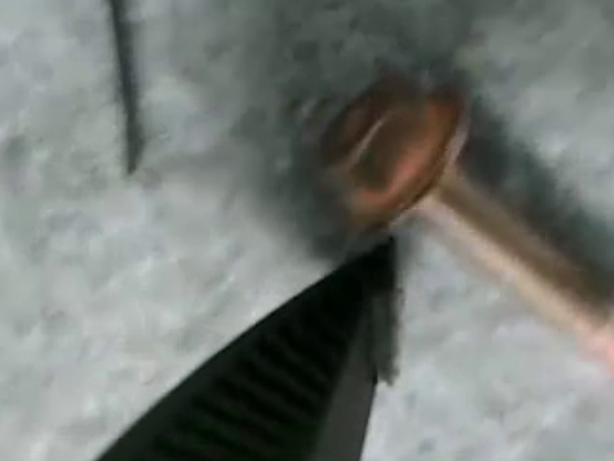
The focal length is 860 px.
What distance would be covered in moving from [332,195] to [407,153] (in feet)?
0.055

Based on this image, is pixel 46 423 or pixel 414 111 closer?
pixel 414 111

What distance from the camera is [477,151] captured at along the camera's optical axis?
0.128 meters

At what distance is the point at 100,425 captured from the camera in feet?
0.477

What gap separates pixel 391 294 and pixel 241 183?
0.028 metres

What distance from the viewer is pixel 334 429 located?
0.107m

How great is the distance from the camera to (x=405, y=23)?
0.120 m

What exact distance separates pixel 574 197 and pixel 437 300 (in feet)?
0.090

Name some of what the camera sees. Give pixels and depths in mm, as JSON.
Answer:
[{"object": "bolt", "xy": [395, 149], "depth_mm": 118}]

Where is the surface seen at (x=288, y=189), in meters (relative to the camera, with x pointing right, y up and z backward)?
(-0.003, 0.006, -0.130)

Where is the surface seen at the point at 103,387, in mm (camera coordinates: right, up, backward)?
(-31, -24, -143)

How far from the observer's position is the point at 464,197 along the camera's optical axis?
0.126 meters

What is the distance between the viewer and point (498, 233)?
0.129 metres

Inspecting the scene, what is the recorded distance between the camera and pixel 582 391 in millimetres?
145

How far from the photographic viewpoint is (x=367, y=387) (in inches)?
4.97

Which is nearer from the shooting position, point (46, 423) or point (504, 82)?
point (504, 82)

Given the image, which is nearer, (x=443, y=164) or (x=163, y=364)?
(x=443, y=164)
